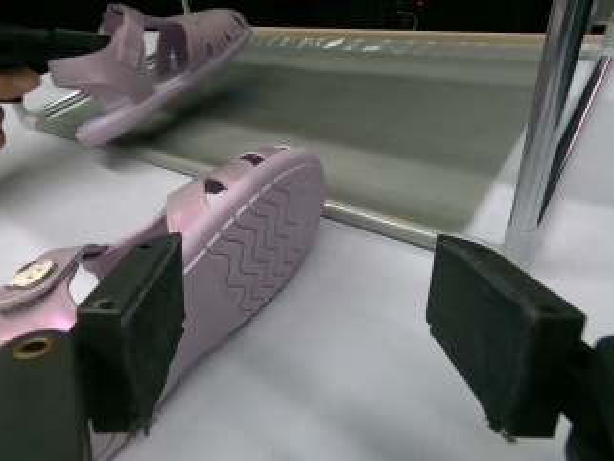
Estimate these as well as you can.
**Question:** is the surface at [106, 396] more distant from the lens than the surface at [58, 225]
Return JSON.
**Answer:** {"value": false}

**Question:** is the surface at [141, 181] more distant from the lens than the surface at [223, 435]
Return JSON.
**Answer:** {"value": true}

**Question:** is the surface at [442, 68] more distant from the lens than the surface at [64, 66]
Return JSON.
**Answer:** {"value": true}

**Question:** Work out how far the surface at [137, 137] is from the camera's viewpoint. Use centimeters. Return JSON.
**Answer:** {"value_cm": 35.7}

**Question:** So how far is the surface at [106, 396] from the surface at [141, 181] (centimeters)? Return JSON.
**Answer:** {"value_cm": 26.3}

